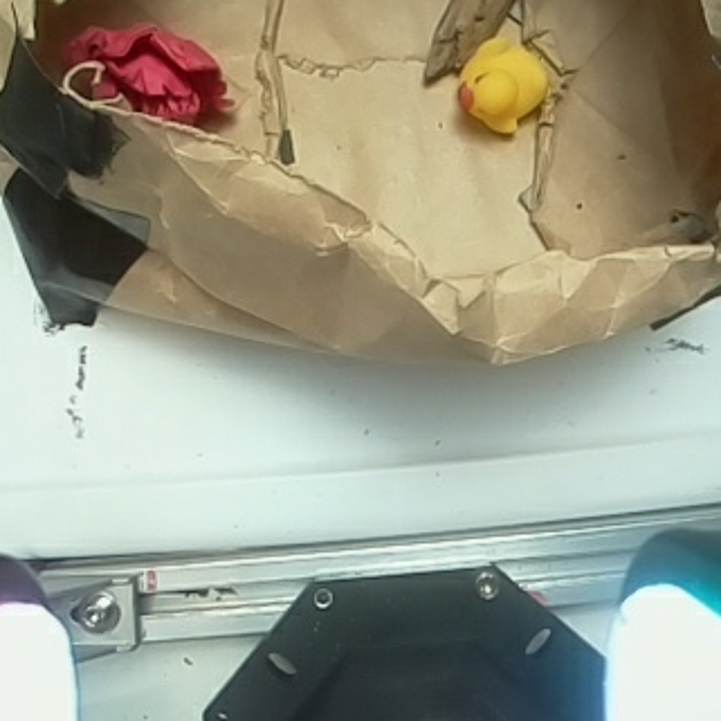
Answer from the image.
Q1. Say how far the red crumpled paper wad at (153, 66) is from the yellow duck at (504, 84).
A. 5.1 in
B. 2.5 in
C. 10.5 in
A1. A

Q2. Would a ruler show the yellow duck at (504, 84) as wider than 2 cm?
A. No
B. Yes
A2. B

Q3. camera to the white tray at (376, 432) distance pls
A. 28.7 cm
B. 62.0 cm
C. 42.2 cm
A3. A

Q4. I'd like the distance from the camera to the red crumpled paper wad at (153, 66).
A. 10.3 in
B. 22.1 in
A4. A

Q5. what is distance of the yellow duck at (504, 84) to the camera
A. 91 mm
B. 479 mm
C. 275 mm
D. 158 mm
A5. C

